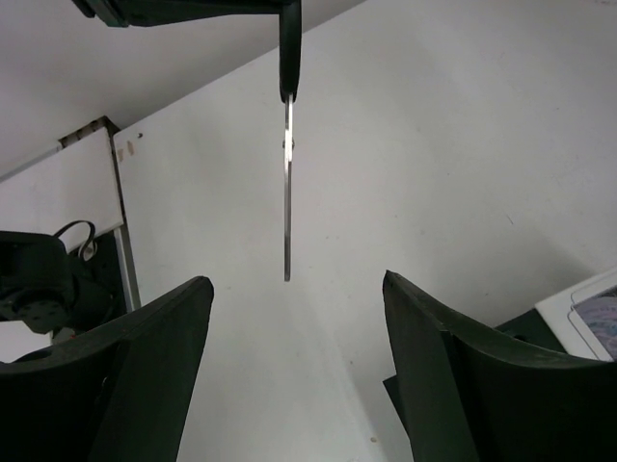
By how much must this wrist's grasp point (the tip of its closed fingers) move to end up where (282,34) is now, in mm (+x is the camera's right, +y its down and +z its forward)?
(-7, -110, 24)

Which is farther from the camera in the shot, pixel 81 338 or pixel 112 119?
pixel 112 119

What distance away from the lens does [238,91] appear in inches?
22.09

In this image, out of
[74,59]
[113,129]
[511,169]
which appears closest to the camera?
[511,169]

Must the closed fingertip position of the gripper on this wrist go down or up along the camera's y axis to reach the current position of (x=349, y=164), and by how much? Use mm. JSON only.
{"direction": "up", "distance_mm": 104}

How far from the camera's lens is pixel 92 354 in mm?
73

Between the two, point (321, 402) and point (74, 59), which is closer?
point (321, 402)

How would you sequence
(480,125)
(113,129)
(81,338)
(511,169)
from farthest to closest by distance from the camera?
(113,129) → (480,125) → (511,169) → (81,338)

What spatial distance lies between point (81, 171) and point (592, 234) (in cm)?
67.1

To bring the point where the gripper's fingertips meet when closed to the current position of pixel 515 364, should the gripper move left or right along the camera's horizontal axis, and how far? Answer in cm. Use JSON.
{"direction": "right", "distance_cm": 3.8}

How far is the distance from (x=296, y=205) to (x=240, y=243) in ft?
0.270

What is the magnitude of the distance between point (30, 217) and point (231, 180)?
33.8cm

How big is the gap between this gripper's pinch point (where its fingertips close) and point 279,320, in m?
0.276

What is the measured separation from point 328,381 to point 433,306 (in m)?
0.299

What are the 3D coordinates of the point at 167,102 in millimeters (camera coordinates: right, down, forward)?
(-240, -220, 635)

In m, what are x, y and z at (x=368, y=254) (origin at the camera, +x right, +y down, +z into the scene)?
(0.063, 0.023, 0.413)

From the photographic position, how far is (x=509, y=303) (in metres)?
0.357

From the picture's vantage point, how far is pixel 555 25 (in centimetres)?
45.8

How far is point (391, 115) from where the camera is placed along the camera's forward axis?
472mm

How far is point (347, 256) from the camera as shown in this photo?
41.9cm

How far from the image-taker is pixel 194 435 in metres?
0.391

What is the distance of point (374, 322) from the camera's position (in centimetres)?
38.5

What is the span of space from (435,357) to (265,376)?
1.108 ft

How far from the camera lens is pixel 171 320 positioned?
107 millimetres

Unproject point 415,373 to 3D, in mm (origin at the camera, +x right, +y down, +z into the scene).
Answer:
(29, 39, 106)

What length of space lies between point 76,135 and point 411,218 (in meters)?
0.558

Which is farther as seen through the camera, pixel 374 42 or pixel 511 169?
pixel 374 42
